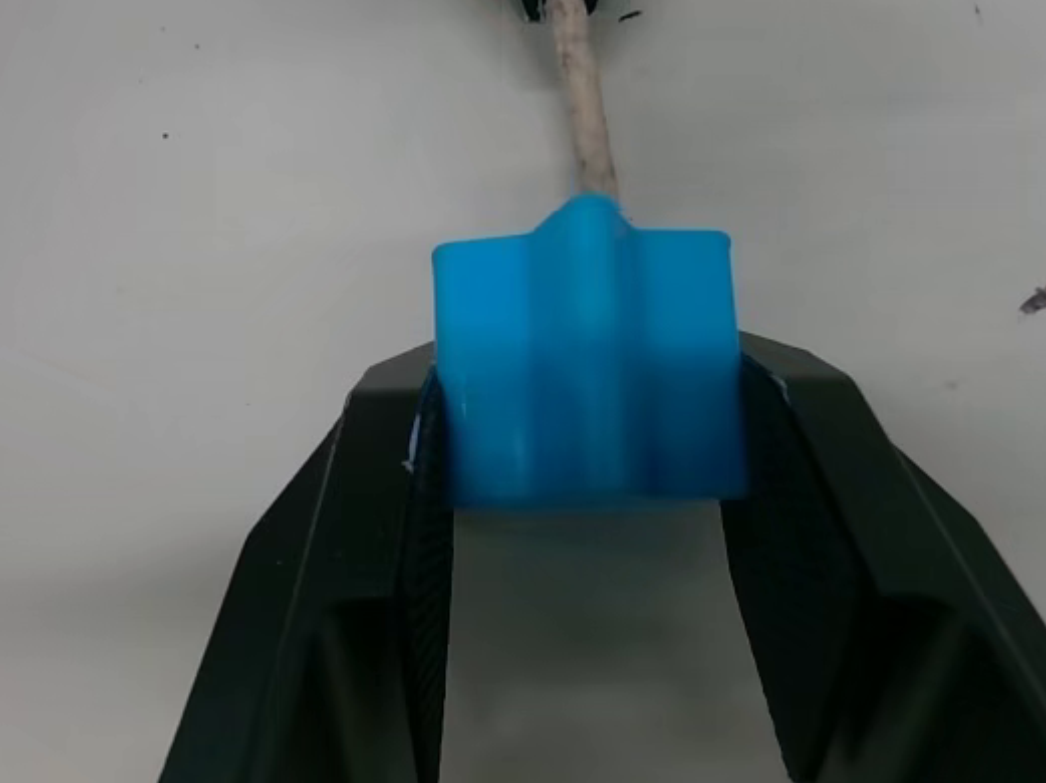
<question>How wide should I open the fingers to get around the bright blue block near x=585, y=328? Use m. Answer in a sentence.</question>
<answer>For the bright blue block near x=585, y=328, the width is 0.031 m.</answer>
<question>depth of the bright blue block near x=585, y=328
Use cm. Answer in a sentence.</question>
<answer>The depth of the bright blue block near x=585, y=328 is 7.4 cm.</answer>
